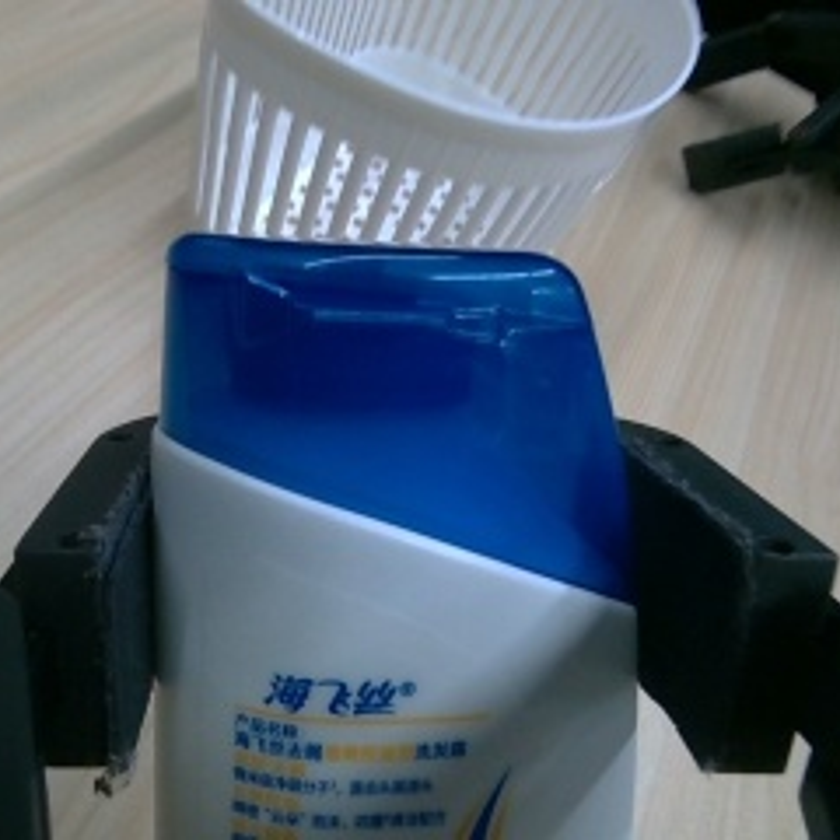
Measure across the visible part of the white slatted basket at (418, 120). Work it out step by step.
True size ≈ 10.8 cm
Edges: (201, 124), (642, 124)
Size in the image = 642 - 201 = 441 px
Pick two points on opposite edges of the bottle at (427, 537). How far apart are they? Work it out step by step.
True size ≈ 4.8 cm
Edges: (159, 537), (624, 537)
Size in the image = 624 - 159 = 465 px
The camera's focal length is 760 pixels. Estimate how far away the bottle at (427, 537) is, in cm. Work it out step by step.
Distance = focal length * true size / size in the image = 760 * 4.8 / 465 = 7.8 cm
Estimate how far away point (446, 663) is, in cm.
7.2
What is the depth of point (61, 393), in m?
0.215
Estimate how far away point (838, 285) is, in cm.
35.2
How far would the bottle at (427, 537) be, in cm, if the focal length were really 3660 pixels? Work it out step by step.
Distance = focal length * true size / size in the image = 3660 * 4.8 / 465 = 37.8 cm
